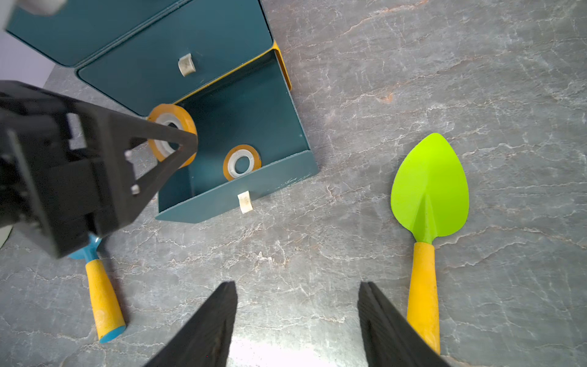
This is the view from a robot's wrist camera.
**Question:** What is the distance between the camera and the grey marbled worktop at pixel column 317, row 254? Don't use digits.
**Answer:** Twenty-three centimetres

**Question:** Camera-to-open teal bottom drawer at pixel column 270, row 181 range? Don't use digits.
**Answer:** Twenty-four centimetres

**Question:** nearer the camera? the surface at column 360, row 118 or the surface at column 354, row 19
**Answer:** The surface at column 360, row 118

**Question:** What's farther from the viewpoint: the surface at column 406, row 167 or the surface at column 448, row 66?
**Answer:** The surface at column 448, row 66

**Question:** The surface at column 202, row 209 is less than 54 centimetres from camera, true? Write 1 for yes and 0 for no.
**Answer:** 1

